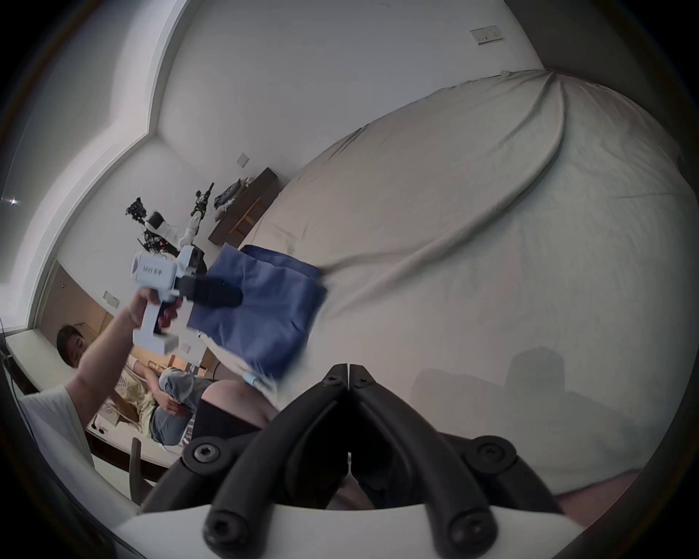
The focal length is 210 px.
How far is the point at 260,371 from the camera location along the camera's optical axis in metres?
0.271

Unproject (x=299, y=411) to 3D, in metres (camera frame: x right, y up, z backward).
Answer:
(-0.018, -0.048, -0.064)

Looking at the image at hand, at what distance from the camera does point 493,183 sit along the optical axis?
221mm

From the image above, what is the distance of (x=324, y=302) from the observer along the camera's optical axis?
30.8cm

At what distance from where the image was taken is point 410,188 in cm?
34.5

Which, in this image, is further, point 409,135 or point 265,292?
point 409,135

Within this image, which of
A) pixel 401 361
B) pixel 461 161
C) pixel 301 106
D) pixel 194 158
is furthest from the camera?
pixel 194 158

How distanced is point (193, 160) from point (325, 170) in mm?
2102

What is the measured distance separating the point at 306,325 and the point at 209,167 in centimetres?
252.8

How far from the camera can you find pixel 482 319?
154 millimetres

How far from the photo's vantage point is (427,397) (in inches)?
5.80

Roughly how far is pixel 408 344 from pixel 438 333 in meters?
0.031

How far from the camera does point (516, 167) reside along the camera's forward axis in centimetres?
20.7

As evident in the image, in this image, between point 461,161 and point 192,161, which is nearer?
point 461,161

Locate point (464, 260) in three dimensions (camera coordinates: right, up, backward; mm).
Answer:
(122, 20, -198)

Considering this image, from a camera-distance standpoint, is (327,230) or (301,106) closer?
(327,230)

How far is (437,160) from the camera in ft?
1.135

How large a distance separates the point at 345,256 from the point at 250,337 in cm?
20.5

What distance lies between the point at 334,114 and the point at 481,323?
5.007 feet

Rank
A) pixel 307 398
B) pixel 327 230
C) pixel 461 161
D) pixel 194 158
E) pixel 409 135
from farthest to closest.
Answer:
pixel 194 158, pixel 409 135, pixel 327 230, pixel 461 161, pixel 307 398

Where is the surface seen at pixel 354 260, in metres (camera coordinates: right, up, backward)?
(0.007, 0.030, -0.320)

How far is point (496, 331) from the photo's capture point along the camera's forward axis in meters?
0.140

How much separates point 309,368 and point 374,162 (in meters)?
0.569
